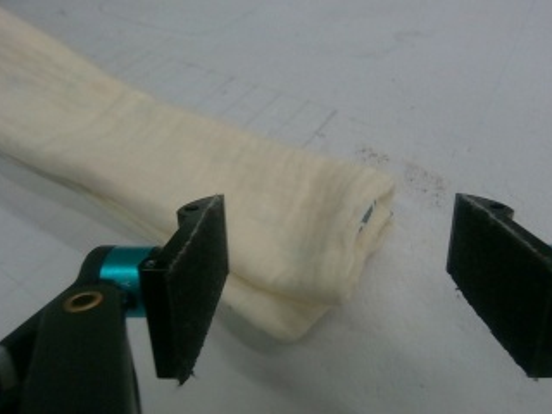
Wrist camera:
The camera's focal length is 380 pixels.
Could you tell me how far apart the surface at x=116, y=309 and the surface at x=37, y=26 really are? [inches]
14.6 in
For the surface at x=116, y=309 and the surface at x=494, y=94, whose distance to the camera is larger?
the surface at x=494, y=94
Is the separation between the surface at x=273, y=145 and the camera under 6 in? Reply YES or NO.
NO
